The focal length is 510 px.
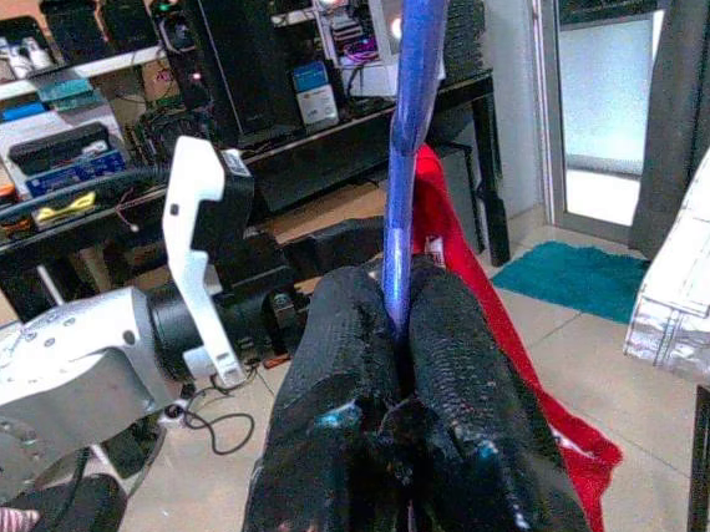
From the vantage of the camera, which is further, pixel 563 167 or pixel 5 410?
pixel 563 167

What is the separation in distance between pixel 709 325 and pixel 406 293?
475 mm

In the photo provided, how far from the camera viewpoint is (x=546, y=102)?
1.483m

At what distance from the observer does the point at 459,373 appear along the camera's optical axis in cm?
6.5

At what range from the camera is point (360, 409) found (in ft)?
0.208

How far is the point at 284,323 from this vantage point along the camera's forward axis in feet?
0.798

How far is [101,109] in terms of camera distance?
53.25 inches

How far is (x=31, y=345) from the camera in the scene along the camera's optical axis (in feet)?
0.768

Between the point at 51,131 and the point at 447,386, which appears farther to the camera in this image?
the point at 51,131

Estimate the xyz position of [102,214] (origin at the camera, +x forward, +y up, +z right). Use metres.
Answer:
(1.035, 0.106, -0.524)

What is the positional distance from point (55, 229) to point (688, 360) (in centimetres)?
108.9

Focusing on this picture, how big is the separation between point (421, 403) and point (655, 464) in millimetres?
1089

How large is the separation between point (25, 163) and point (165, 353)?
1241mm

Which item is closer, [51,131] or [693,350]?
[693,350]

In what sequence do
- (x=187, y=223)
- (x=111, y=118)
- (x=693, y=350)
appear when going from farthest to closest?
1. (x=111, y=118)
2. (x=693, y=350)
3. (x=187, y=223)

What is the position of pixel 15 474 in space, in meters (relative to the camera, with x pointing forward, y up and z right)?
(0.237, -0.098, -0.159)

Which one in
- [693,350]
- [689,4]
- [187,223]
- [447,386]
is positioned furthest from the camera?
[689,4]

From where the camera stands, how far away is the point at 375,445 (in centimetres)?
6.1

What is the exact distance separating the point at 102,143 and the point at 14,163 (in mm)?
220

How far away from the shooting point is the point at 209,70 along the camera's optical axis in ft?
3.489

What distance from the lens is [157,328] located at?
245 mm

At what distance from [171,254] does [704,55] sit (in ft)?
4.026

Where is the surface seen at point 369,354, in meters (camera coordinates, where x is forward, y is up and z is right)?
(0.070, -0.012, 0.002)
